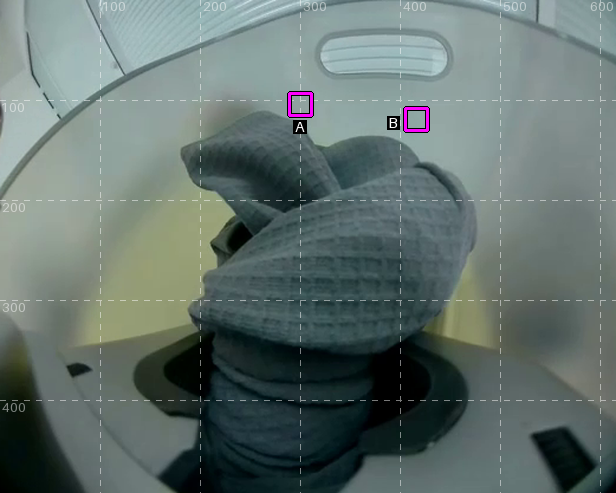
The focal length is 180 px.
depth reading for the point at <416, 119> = 285 millimetres
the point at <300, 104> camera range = 333 millimetres
